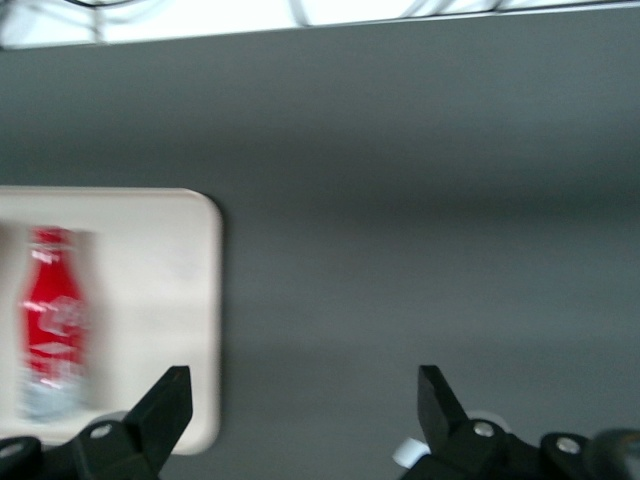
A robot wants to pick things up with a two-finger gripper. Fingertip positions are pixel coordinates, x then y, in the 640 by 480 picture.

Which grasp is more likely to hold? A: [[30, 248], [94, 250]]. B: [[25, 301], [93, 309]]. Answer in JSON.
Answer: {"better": "B", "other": "off_balance"}

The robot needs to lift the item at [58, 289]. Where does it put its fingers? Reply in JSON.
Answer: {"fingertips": [[19, 323], [97, 333]]}

